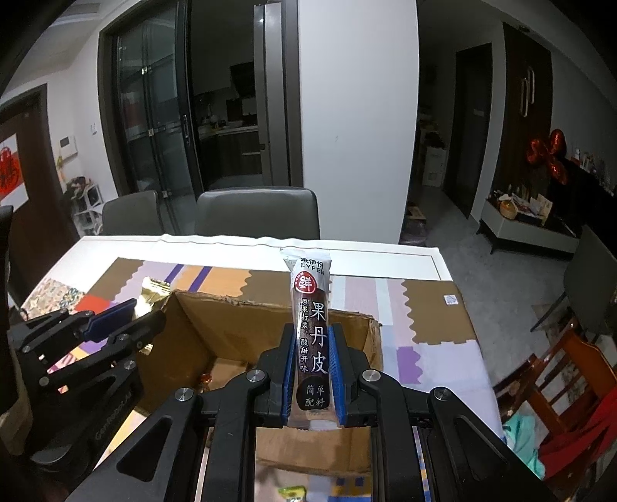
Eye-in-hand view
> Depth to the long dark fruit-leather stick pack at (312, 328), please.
Around 0.11 m.
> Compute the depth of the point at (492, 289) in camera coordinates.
Around 1.41 m.
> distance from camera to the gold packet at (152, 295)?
Around 0.16 m.
